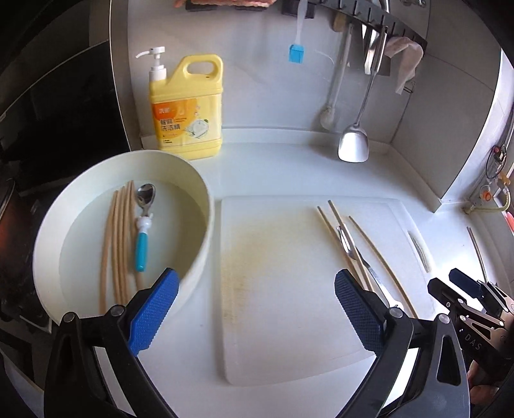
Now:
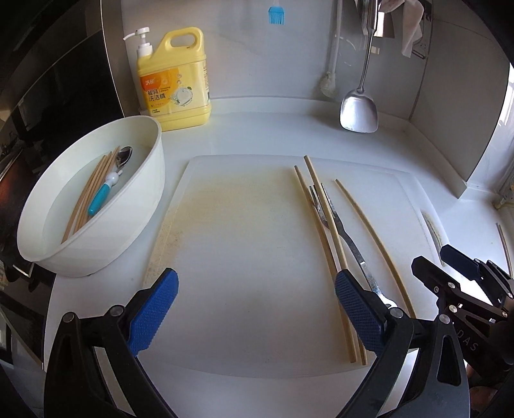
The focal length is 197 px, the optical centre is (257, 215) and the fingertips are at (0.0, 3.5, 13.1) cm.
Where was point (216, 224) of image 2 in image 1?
[272, 267]
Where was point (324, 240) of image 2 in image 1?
[352, 269]
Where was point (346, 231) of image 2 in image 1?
[364, 259]
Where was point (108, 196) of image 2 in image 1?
[148, 245]
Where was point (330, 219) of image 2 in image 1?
[355, 252]
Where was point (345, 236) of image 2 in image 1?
[364, 263]
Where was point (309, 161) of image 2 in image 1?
[333, 205]
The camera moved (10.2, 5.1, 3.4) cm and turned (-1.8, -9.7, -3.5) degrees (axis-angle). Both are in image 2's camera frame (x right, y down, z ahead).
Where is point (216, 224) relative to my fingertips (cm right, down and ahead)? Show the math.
Match in image 1: (272, 267)
Lens distortion: small
With the camera's turn undone = (272, 267) rotated by (1.8, 9.7, 3.5) degrees = (303, 264)
Disparity in x = 303 - 216 = 87 px
Pixels from centre = 303 - 257 = 46 px
Depth = (focal length × move right - pixels from centre × move ahead) / disparity = (197 × 10.2 - 46 × 3.4) / 87 = (2009.4 - 156.4) / 87 = 1853 / 87 = 21.3 cm
Right of the camera = (x - centre x) × depth / focal length = (216 - 257) × 21.3 / 197 = -4.4 cm
Down from the camera = (y - centre y) × depth / focal length = (224 - 215) × 21.3 / 197 = 1.0 cm
Offset = (right, down, depth) - fingertips = (-4.4, 1.0, 21.3) - (0.0, 3.5, 13.1) = (-4.4, -2.5, 8.2) cm
Between the fingers? no
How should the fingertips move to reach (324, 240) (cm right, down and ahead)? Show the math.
Match in image 1: (352, 269)
Lens distortion: too large to triangulate
Depth by eye ≈ 19.4 cm
Right of the camera ≈ 6.9 cm
Down from the camera ≈ 2.6 cm
Offset = (right, down, depth) - fingertips = (6.9, 2.6, 19.4) - (0.0, 3.5, 13.1) = (6.9, -0.9, 6.3) cm
Between the fingers? no
